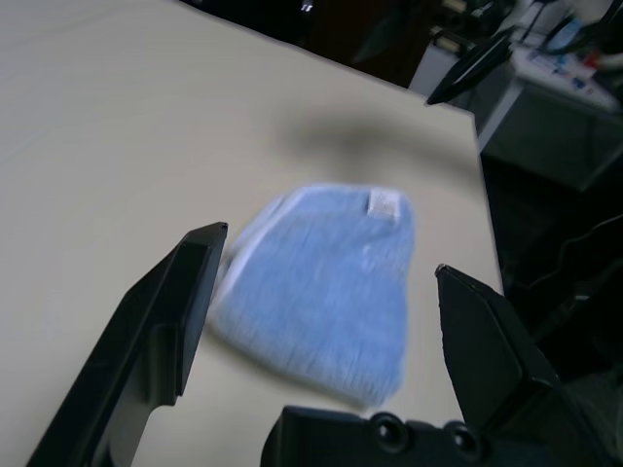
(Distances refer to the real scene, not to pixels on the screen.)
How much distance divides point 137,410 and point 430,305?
0.882 feet

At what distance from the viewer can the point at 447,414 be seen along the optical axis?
245 millimetres

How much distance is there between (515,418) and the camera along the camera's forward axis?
0.271 feet

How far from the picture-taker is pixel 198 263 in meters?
0.094

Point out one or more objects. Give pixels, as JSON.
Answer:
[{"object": "towel", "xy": [321, 292]}]

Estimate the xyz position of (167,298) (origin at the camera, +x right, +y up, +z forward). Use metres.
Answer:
(-0.031, -0.013, 0.082)

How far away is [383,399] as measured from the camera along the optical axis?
0.232 m

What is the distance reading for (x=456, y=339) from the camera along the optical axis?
0.108 metres

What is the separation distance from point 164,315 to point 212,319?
18.7cm

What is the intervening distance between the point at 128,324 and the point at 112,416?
1.9 cm

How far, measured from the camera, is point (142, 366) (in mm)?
73

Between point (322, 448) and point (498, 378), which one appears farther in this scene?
point (498, 378)

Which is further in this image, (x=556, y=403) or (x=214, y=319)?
(x=214, y=319)

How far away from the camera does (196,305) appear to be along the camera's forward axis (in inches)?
3.39

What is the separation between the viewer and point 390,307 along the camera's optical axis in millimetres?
282

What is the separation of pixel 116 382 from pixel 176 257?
0.036m

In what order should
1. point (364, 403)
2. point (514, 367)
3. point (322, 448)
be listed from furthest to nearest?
point (364, 403) → point (514, 367) → point (322, 448)

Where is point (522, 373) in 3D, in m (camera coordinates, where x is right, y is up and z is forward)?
(0.044, -0.029, 0.079)
